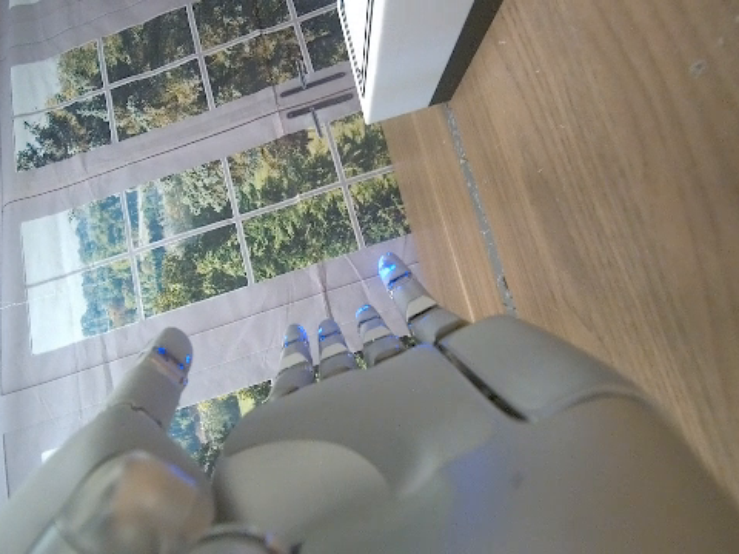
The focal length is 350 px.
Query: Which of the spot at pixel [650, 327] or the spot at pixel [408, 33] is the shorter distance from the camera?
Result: the spot at pixel [650, 327]
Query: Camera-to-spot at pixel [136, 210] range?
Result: around 577 mm
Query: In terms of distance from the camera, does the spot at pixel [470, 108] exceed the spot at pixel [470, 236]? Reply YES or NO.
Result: NO
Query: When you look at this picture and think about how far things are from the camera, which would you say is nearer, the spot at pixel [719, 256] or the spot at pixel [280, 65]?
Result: the spot at pixel [719, 256]
